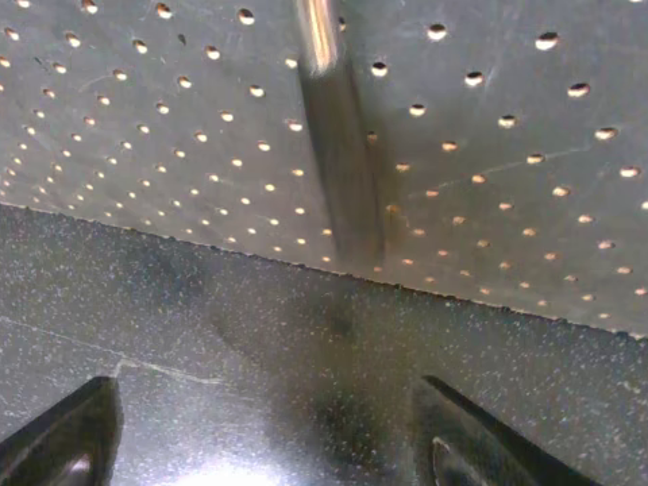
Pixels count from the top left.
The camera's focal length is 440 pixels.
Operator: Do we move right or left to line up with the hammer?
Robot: right
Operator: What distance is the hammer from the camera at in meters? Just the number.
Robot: 0.153
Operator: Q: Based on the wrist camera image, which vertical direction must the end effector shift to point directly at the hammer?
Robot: up
